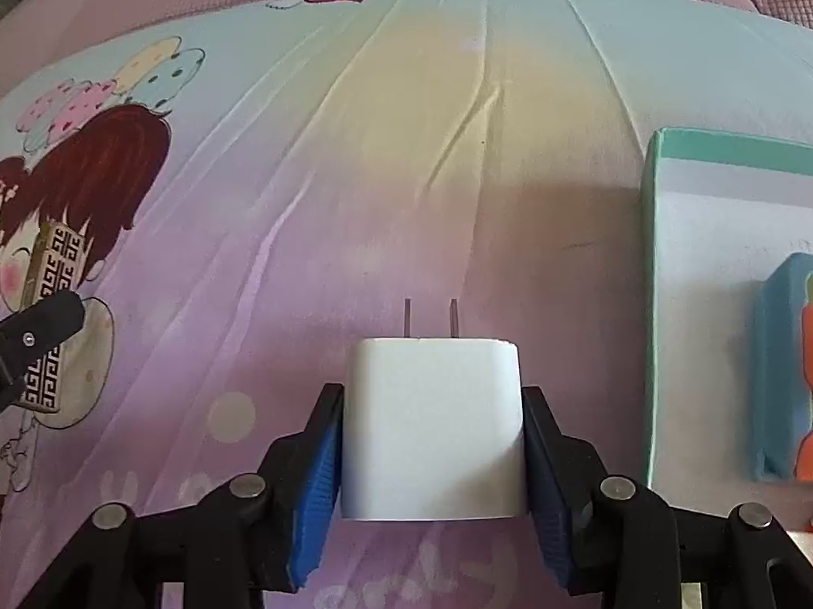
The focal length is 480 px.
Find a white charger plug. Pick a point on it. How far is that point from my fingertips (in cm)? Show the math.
Where the fingertips would meet: pixel (430, 404), depth ≈ 12.9 cm
White charger plug: pixel (432, 409), depth ≈ 9.6 cm
Forward = object depth − fingertip depth = 9.6 − 12.9 = -3.3 cm
Right of the fingertips ≈ 0.0 cm
Down from the fingertips ≈ -0.8 cm
Straight-line distance = √(forward² + right² + down²) = √((-3.3)² + 0.0² + (-0.8)²) = 3.4 cm
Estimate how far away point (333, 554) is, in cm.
12.2
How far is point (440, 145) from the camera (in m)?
0.182
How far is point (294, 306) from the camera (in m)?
0.162
